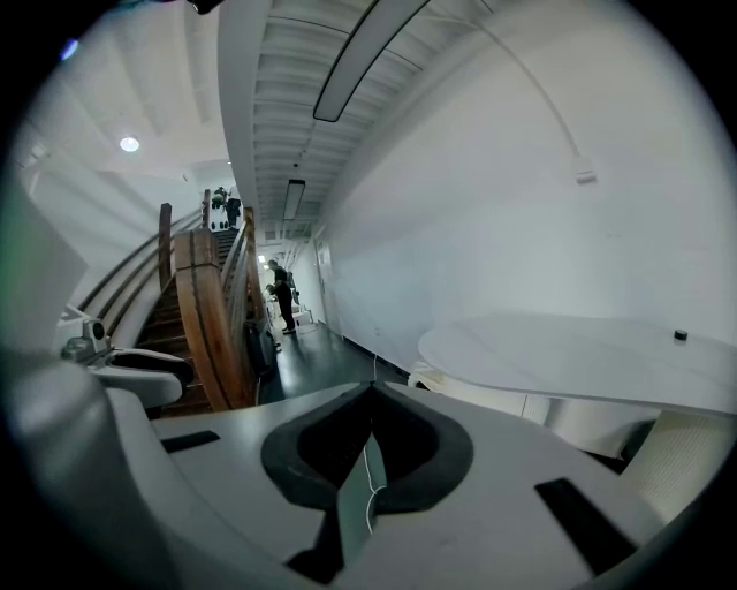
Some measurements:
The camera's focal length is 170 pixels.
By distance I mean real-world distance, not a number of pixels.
**Tell me how far it is between the point at (312, 206) and the point at (283, 391). Reply in plain English.**
The distance from the point at (312, 206) to the point at (283, 391) is 10.5 feet.

**closer to camera: the point at (404, 145) or the point at (344, 211)? Reply in plain English.**
Of the point at (404, 145) and the point at (344, 211), the lower depth value goes to the point at (404, 145).

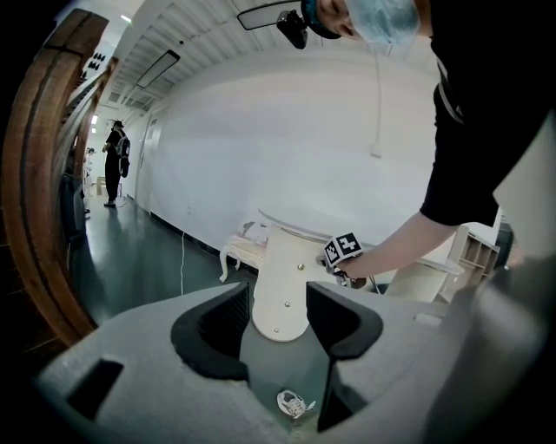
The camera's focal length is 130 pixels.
**Tell me how far it is between the point at (272, 253) and the point at (260, 238). Reply in plain English.**
The distance from the point at (272, 253) to the point at (260, 238) is 1.2 feet.

**closer to camera: the point at (375, 202) or the point at (198, 244)? Reply in plain English.**
Of the point at (375, 202) and the point at (198, 244), the lower depth value goes to the point at (375, 202).

